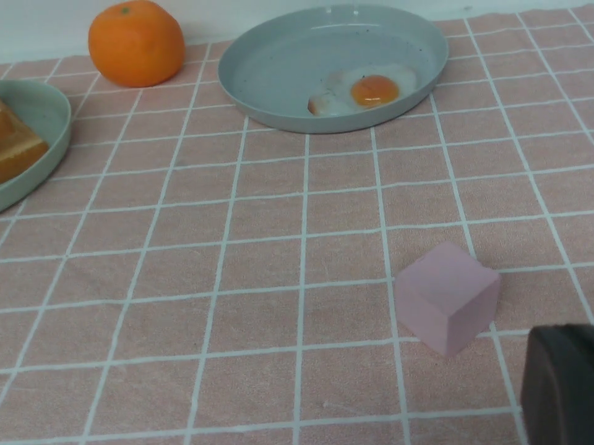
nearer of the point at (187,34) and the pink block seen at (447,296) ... pink block seen at (447,296)
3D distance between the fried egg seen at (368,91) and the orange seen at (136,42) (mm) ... 196
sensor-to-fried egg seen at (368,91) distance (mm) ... 423
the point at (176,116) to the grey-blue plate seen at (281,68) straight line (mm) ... 101
